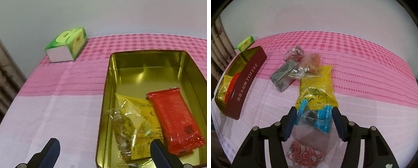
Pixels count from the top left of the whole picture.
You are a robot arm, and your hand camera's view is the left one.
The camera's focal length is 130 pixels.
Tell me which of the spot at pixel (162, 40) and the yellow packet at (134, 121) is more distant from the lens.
spot at pixel (162, 40)
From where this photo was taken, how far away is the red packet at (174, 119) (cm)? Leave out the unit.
16.2
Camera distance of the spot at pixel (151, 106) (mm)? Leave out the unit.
193
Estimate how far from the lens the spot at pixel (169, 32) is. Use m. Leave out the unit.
0.415
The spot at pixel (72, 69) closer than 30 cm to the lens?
no
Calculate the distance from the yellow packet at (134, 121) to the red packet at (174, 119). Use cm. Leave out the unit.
6.1
